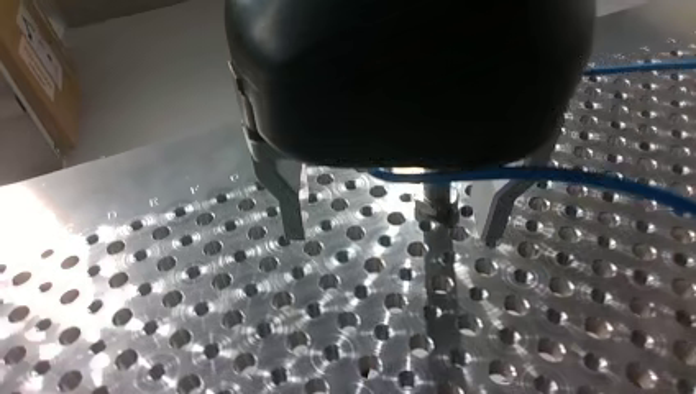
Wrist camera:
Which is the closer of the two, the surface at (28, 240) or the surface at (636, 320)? surface at (636, 320)
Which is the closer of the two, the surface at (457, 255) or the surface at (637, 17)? surface at (457, 255)
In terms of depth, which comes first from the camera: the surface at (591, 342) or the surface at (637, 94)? surface at (591, 342)
